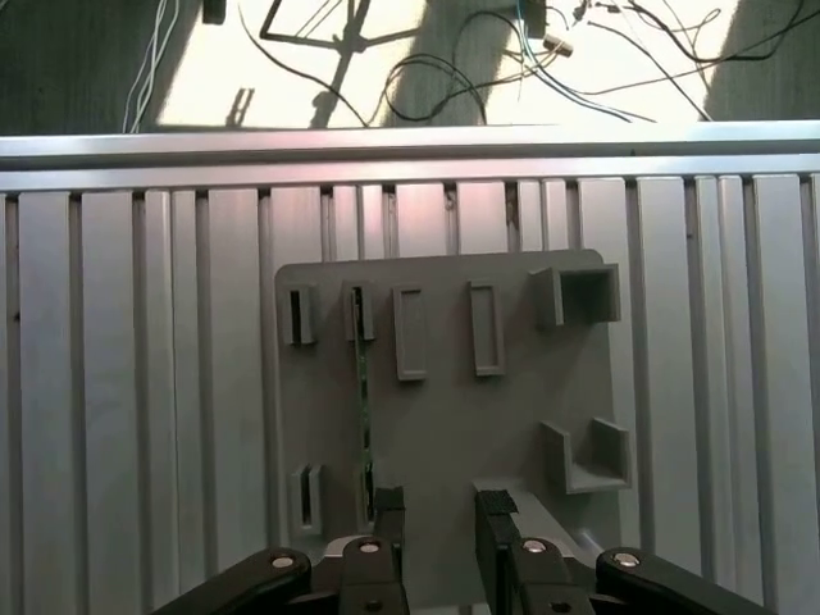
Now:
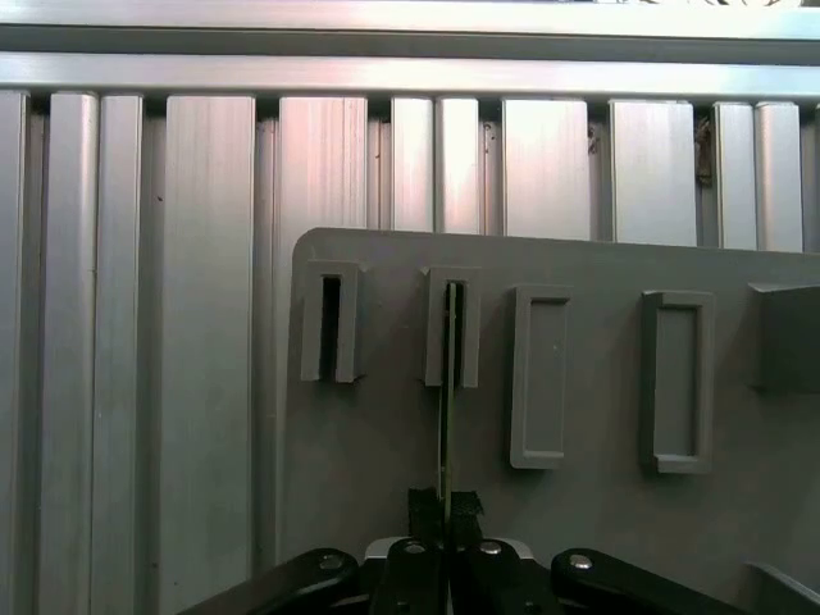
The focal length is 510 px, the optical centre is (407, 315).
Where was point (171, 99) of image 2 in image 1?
[210, 191]
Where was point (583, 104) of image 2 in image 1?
[441, 184]
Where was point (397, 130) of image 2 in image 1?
[336, 204]
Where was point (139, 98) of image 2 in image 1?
[192, 191]
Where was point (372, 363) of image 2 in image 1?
[325, 332]
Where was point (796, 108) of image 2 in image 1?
[563, 181]
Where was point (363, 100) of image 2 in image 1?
[317, 188]
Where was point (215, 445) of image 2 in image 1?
[242, 380]
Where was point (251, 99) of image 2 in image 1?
[255, 190]
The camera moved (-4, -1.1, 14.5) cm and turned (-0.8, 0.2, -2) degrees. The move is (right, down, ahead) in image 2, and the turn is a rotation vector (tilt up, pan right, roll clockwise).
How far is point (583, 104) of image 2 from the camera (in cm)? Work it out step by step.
In image 1: (441, 184)
Lens distortion: small
With the camera's turn undone = (441, 184) rotated by (0.8, -0.2, 2) degrees = (444, 178)
Shift in x = 444 - 583 = -139 px
Pixels from centre = 444 - 407 = 37 px
Depth = (focal length * move right - pixels from centre * move ahead) / shift = (510 * (-4) - 37 * 14.5) / (-139) = (-2040 - 536.5) / (-139) = -2576.5 / (-139) = 18.5 cm
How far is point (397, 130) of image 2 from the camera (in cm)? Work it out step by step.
In image 1: (336, 204)
Lens distortion: small
With the camera's turn undone = (336, 204) rotated by (0.8, -0.2, 2) degrees = (338, 194)
Shift in y = 194 - 130 = 64 px
Pixels from centre = 194 - 315 = -121 px
Depth = (focal length * move down - pixels from centre * move ahead) / shift = (510 * (-1.1) - (-121) * 14.5) / 64 = (-561 - (-1754.5)) / 64 = 1193.5 / 64 = 18.6 cm
